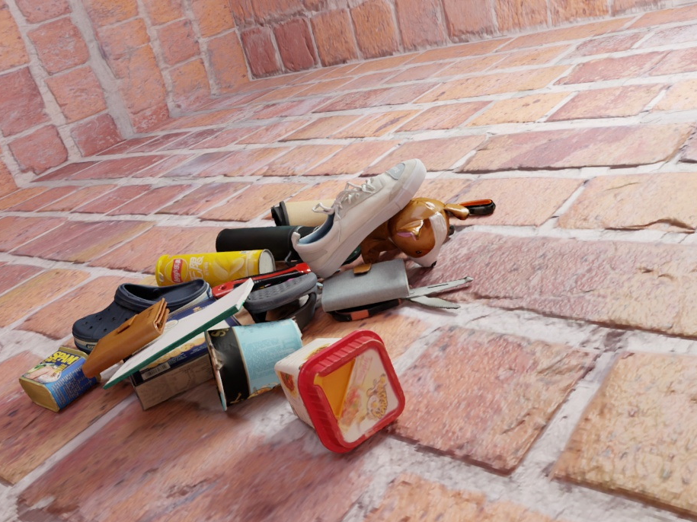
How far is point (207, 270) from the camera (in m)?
1.231
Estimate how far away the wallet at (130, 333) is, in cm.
104.0
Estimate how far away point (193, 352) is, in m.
1.045
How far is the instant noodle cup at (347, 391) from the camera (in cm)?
81.0
